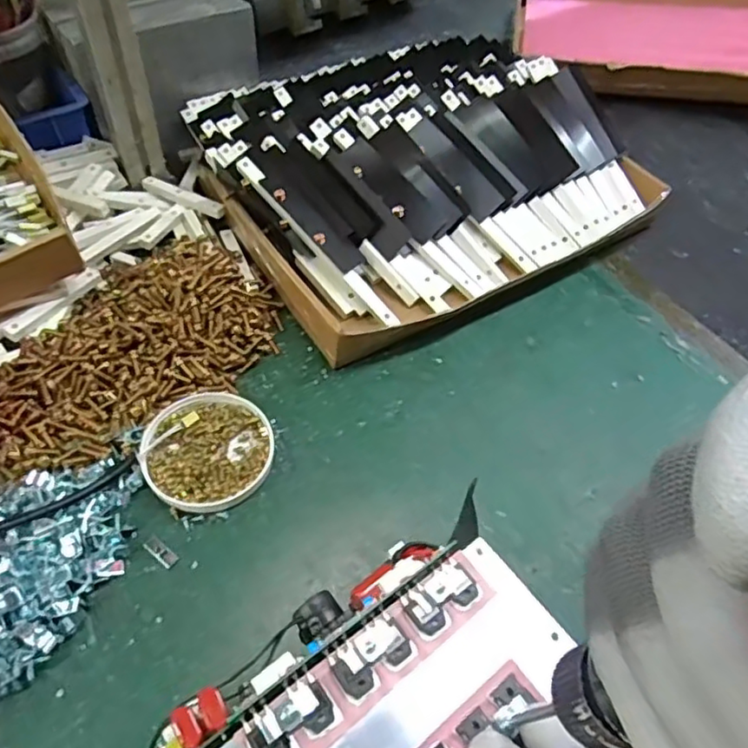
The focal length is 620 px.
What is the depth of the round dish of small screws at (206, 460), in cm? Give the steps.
Edge pixels: (138, 452), (275, 452)
True span ~ 10.7 cm
Apparent span = 275 - 138 = 137 px
Distance = focal length * true span / apparent span = 620 * 10.7 / 137 = 48.4 cm
